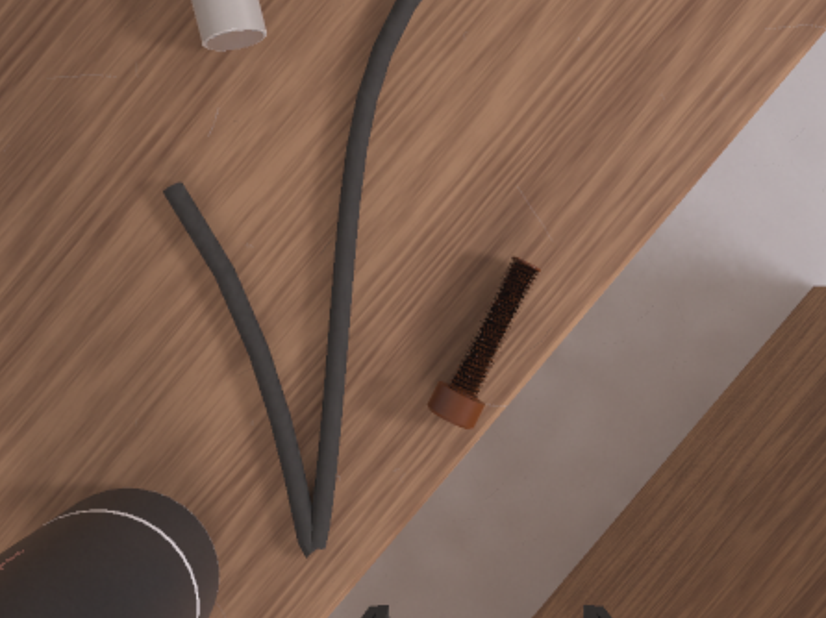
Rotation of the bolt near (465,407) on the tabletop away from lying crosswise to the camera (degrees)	64
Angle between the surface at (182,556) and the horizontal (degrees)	90
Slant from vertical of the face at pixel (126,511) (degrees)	0
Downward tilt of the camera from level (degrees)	88
